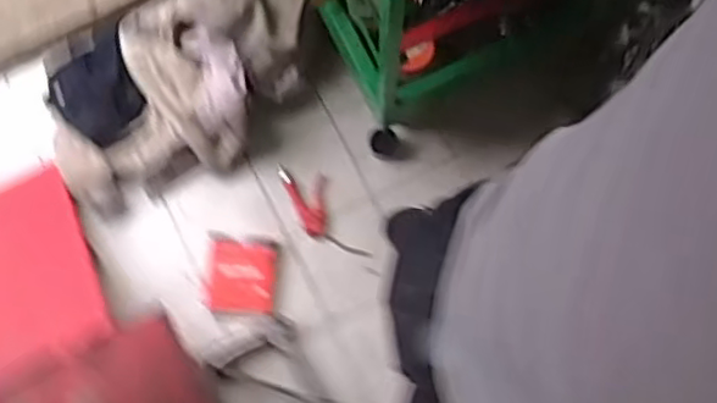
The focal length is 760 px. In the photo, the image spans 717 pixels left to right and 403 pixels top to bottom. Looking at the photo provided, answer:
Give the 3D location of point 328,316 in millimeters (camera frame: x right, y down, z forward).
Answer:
(-59, 228, 1497)

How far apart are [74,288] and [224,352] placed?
12.01 inches

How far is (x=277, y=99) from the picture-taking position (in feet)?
5.019

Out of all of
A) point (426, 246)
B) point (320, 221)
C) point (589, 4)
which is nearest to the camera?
point (426, 246)

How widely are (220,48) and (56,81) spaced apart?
16.42 inches

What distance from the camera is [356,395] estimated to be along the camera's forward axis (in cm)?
146.9

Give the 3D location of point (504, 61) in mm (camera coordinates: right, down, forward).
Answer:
(275, -263, 1426)

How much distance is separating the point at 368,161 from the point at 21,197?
0.698m

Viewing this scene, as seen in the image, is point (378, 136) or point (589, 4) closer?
point (589, 4)

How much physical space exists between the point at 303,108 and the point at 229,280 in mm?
378

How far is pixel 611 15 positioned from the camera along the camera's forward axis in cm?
138.9

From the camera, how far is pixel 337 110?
1.551m

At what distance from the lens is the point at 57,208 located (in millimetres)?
1492

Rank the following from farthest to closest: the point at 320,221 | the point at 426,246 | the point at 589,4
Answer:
the point at 320,221, the point at 589,4, the point at 426,246

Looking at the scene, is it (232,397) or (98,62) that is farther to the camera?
(98,62)

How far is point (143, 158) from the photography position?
1537 mm

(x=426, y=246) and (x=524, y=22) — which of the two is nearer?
(x=426, y=246)

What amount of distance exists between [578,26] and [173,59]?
2.566 feet

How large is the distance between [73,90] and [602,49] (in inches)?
41.99

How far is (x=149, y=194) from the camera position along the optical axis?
1.528m

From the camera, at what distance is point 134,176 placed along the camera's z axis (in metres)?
1.540

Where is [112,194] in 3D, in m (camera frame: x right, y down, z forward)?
(-0.492, -0.013, 1.516)

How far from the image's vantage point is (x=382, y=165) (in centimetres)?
154.8
